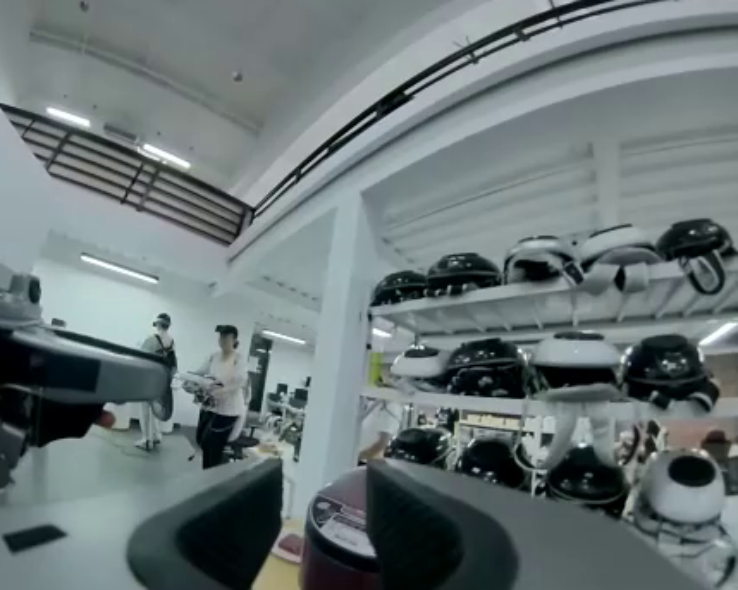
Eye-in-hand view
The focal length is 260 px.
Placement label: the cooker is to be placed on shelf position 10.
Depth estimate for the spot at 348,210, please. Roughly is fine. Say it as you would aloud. Six feet
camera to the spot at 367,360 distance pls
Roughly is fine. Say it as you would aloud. Four feet
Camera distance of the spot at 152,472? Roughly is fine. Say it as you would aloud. Five feet
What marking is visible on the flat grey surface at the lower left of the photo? A dark rectangular patch
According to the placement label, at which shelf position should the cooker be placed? Shelf position 10
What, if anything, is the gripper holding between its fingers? Nothing
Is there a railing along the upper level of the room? Yes, a dark railing runs along the upper level.
